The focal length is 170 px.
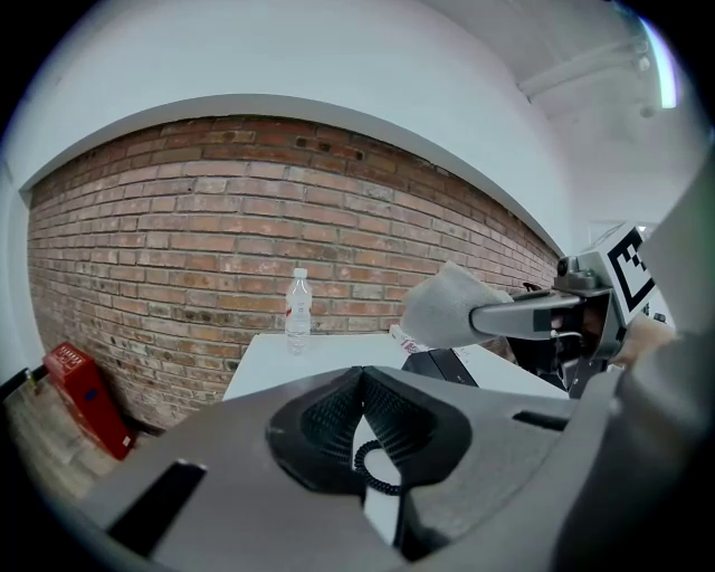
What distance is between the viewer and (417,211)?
0.597m

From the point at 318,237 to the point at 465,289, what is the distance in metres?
0.446

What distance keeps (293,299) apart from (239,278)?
22.5cm

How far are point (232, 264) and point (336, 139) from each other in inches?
20.76

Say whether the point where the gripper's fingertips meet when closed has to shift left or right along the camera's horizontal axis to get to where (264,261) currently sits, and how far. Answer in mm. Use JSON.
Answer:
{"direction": "left", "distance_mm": 294}

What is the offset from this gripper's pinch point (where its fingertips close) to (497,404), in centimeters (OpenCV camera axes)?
(4.5, -0.7, -6.5)

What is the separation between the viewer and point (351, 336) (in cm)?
57.7

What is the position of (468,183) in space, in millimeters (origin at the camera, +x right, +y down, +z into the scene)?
(526, -488, 657)

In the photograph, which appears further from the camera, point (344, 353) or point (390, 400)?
point (344, 353)

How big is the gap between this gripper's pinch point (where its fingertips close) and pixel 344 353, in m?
0.388

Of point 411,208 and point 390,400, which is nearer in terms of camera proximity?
point 390,400

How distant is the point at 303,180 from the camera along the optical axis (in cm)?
46.0

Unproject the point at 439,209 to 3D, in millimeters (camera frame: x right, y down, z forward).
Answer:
(333, -313, 627)

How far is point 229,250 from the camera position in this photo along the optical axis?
42.8cm

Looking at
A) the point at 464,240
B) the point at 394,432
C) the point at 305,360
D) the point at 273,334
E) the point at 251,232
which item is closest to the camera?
the point at 394,432

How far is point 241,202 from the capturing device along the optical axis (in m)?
0.415

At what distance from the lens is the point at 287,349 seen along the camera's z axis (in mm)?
414

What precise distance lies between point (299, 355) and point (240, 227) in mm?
410

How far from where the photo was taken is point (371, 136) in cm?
45.1

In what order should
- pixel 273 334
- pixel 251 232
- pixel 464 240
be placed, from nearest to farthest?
1. pixel 251 232
2. pixel 273 334
3. pixel 464 240

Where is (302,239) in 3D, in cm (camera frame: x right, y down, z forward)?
(-17.4, -13.8, 49.1)

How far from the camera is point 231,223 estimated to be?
41.7 cm

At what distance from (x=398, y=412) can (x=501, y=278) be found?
3.787 ft

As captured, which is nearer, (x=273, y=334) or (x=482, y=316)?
(x=482, y=316)

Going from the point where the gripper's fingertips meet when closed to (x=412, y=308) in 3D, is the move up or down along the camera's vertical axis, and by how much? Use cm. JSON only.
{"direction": "up", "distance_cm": 2.5}

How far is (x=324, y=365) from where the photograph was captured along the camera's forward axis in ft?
1.292

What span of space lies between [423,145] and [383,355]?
692 mm
